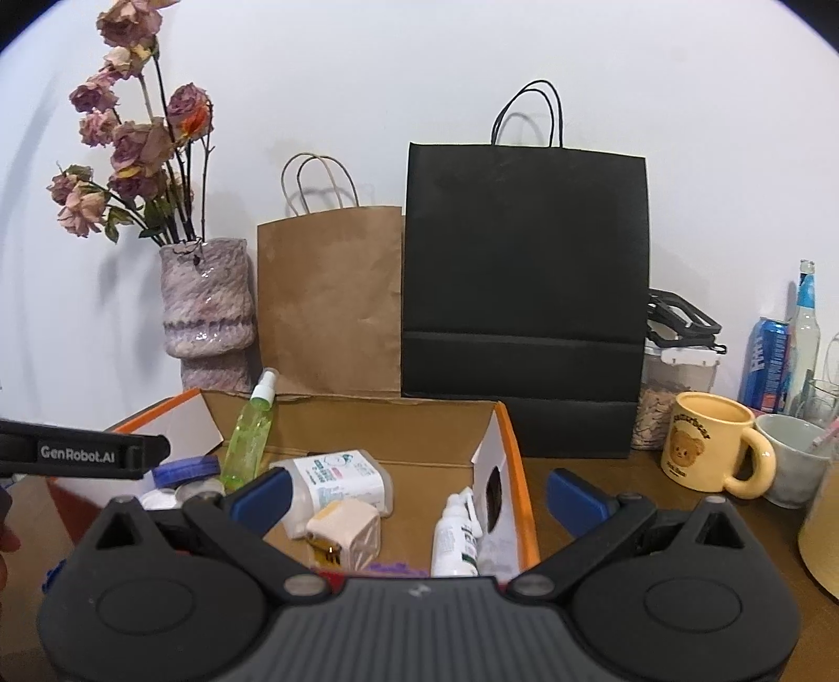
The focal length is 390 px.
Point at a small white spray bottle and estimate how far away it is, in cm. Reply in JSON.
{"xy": [455, 535], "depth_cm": 23.5}
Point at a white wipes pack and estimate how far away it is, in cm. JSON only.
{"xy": [339, 480], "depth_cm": 27.0}
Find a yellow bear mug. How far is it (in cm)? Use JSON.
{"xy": [708, 446], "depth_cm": 29.2}
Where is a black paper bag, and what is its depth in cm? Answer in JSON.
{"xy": [525, 294], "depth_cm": 36.8}
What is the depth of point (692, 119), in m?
0.359
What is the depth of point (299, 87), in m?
0.432
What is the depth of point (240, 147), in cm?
46.9
